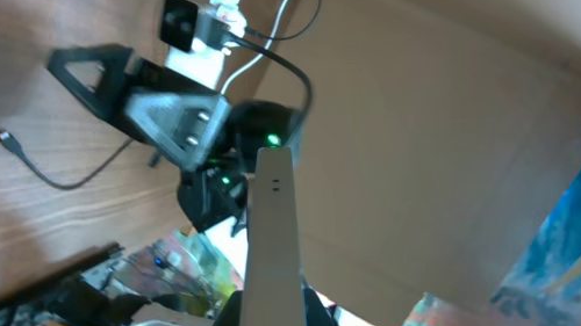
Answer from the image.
Next, the distance between the surface at (562, 283) and the surface at (454, 93). (Unit: meters) No need to be exact. 2.01 m
Looking at this photo, what's the depth of the surface at (102, 301) in meters? No need to be exact. 0.56 m
Distance of the surface at (464, 325) relative to the surface at (212, 263) in meters? No need to be exact. 1.68 m
Which is the more distant of the surface at (454, 93) and the surface at (73, 52)? the surface at (454, 93)
depth of the surface at (212, 263)
(Unit: meters) No need to be exact. 2.53 m
Do you think the surface at (562, 283) or the surface at (402, 234) is closer to the camera? the surface at (402, 234)
Q: distance between the surface at (73, 52) and the surface at (102, 301) in meters? No need to be exact. 0.43 m
